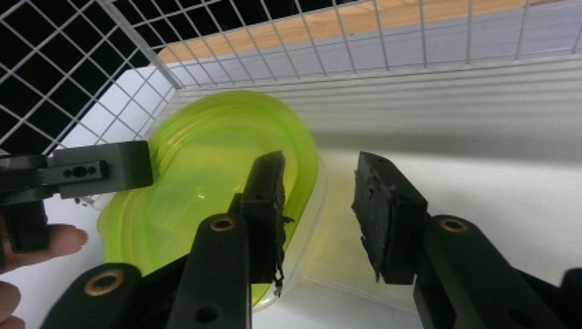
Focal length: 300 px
Tell me the distance from the camera to the lid seen at (207, 170).
Answer:
approximately 160 mm
Give me the direct distance from the lid seen at (207, 170) to pixel (444, 246).
Answer:
approximately 125 mm
What's the depth to pixel (438, 247)?
Answer:
approximately 63 mm
Let me know whether pixel (444, 246) is farther from the camera than 30 mm.
Answer:
yes
I'd like the distance from the camera to pixel (133, 144).
Answer:
approximately 143 mm
Depth to pixel (51, 244), please.
Answer:
approximately 155 mm
